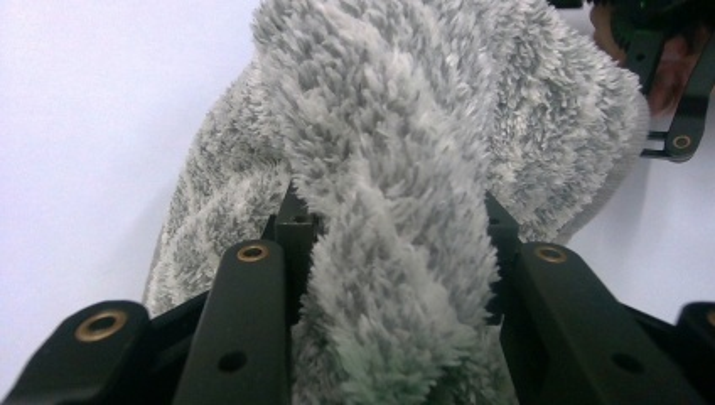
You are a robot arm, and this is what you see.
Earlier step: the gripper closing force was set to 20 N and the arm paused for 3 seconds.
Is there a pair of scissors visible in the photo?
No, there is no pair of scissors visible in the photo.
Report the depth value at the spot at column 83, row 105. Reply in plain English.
The camera is 20.6cm from the spot at column 83, row 105.
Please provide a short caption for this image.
Robot gripper grasping a fluffy grey cloth
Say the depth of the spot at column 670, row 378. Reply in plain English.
About 4.8cm from the camera.
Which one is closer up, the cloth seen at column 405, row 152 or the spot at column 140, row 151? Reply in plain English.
the cloth seen at column 405, row 152
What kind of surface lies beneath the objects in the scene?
A plain white surface
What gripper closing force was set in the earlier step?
The gripper closing force was set to 20 N.
